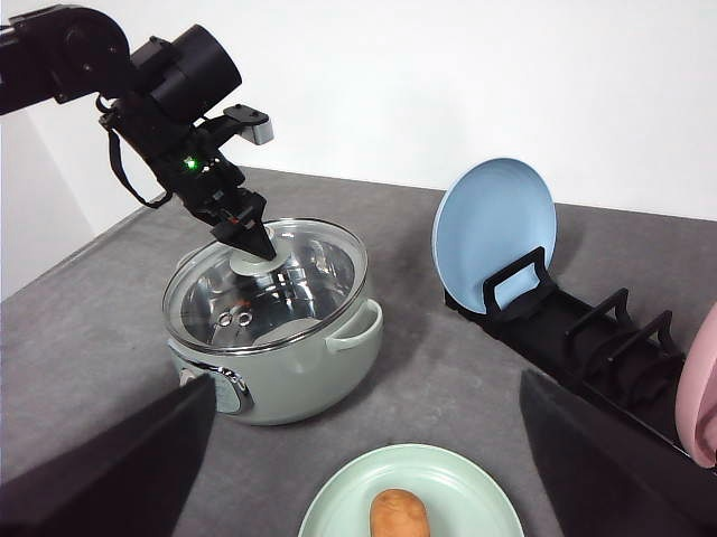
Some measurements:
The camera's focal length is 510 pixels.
The z-distance from the camera to the potato seen at x=399, y=517 is 17.0 inches.
Looking through the camera, pixel x=300, y=472 is about 21.3 inches away.
The depth of pixel x=316, y=434 is 22.6 inches.
For pixel x=366, y=421 versus pixel x=57, y=172, the deeper object is pixel x=57, y=172.
Pixel x=307, y=357 has a depth from the camera of 20.4 inches.
By my estimate, pixel x=592, y=454 is 3.6 inches from the camera.
The distance between the lens and pixel x=151, y=156 is 17.3 inches.
The potato seen at x=399, y=517 lies at a distance from pixel x=316, y=434 of about 6.5 inches.
